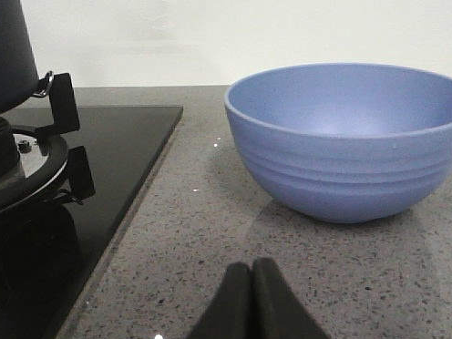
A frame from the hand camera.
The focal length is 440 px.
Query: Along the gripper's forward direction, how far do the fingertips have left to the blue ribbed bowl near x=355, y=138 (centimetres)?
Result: 9.8 cm along the approach axis.
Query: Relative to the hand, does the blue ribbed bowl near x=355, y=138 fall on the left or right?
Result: Right for the blue ribbed bowl near x=355, y=138.
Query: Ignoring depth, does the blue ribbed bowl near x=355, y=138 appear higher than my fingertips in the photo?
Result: Yes.
